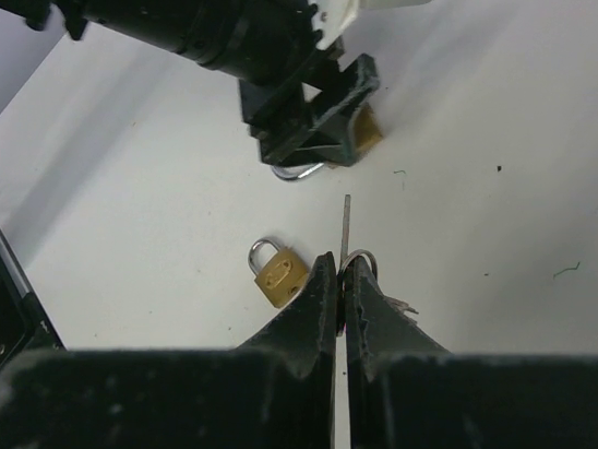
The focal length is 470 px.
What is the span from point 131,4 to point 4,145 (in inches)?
21.56

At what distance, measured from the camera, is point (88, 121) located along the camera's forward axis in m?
0.597

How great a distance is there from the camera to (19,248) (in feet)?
1.872

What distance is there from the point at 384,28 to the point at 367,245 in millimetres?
203

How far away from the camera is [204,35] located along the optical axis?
25.1 centimetres

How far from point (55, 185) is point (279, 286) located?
1.184 ft

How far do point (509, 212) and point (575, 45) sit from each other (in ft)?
0.446

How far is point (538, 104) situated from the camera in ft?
1.032

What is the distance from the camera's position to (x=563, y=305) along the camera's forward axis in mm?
265

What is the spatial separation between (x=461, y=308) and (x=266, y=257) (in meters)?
0.161

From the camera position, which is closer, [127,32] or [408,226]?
[127,32]

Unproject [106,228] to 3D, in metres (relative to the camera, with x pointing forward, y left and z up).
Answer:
(0.505, 0.195, -0.004)

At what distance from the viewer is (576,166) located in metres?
0.287

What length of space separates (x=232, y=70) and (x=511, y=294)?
0.216 metres

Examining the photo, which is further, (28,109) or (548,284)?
(28,109)

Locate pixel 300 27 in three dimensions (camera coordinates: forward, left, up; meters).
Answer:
(0.273, -0.001, 0.115)

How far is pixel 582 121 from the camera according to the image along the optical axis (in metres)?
0.295

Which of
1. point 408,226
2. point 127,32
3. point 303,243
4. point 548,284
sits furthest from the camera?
point 303,243

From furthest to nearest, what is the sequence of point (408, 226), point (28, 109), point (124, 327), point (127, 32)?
point (28, 109), point (124, 327), point (408, 226), point (127, 32)

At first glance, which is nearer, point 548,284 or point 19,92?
point 548,284

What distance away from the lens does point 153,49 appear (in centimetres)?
58.6

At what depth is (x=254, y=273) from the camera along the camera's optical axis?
0.381 m

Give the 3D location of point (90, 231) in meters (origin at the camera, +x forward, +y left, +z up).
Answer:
(0.517, 0.216, -0.007)
